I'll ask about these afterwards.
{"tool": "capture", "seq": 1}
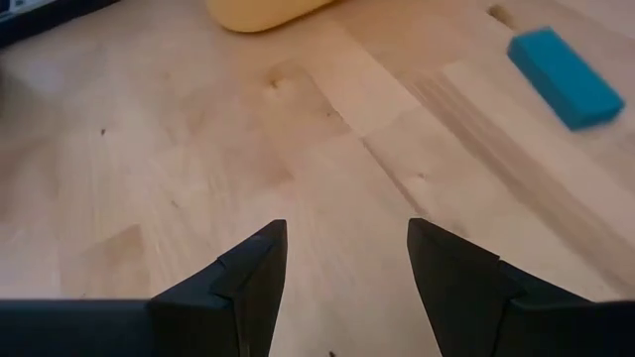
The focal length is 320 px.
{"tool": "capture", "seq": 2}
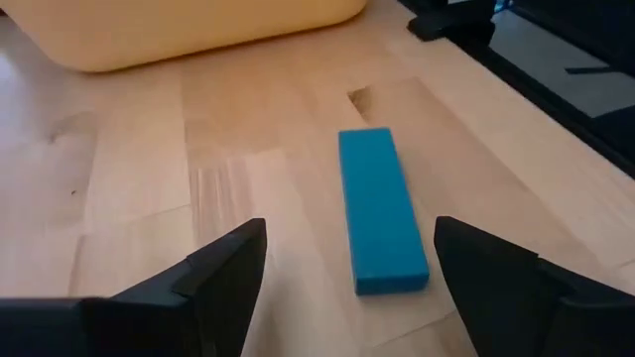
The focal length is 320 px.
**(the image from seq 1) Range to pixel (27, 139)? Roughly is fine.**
24 cm

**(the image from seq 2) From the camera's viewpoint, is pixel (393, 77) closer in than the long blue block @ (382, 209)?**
No

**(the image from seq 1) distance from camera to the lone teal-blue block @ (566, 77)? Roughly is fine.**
18 cm

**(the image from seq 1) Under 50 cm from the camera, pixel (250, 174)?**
Yes

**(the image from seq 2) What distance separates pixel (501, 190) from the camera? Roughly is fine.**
13 cm

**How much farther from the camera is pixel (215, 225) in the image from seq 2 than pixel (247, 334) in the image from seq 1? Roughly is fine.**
7 cm

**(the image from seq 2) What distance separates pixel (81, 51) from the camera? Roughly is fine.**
20 cm

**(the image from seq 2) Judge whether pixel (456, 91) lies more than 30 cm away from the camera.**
No

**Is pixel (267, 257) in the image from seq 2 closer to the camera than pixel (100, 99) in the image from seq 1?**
Yes

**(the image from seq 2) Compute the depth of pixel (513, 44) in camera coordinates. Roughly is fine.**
21 cm

